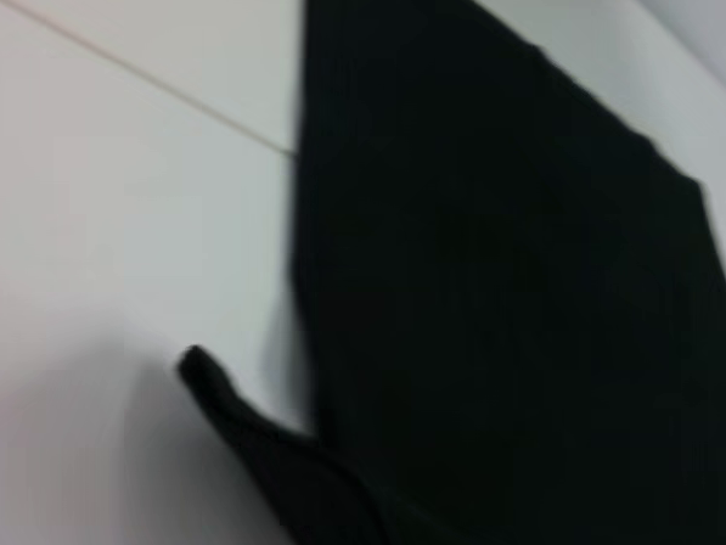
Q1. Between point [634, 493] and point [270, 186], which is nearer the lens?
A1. Point [270, 186]

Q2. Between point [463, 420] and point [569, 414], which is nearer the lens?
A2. Point [463, 420]

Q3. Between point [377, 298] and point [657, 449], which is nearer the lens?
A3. Point [377, 298]

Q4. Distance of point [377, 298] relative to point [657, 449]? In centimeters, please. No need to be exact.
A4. ~23cm

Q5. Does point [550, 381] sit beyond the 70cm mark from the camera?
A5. Nope

